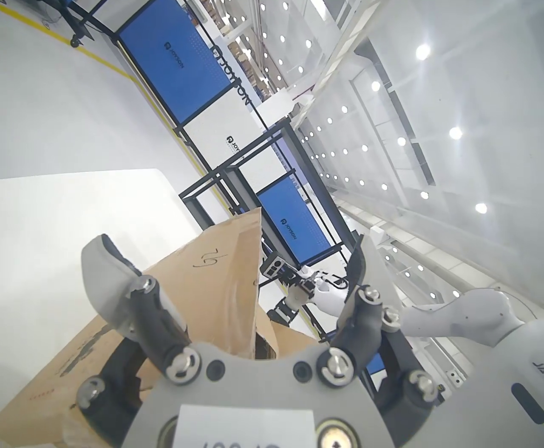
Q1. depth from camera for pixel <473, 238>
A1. 4.4 metres

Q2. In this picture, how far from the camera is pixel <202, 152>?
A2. 2.9 metres

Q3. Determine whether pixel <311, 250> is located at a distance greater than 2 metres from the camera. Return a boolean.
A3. true

